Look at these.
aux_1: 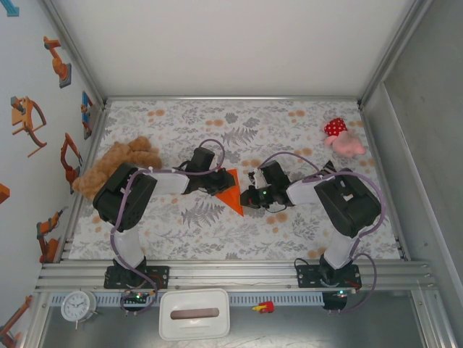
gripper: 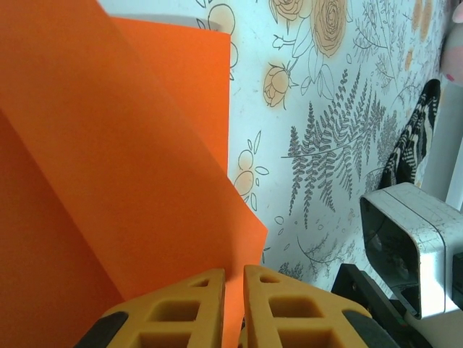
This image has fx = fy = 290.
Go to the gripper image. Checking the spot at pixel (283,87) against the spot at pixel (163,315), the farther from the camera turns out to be the spot at pixel (283,87).
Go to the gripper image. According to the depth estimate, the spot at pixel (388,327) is 13.5 cm from the camera.
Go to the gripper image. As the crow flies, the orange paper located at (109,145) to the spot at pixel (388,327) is 14.8 cm.
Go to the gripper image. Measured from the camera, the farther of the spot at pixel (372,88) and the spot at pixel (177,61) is the spot at pixel (372,88).
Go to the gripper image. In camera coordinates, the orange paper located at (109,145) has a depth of 7.2 cm.
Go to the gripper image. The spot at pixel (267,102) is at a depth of 12.1 cm.
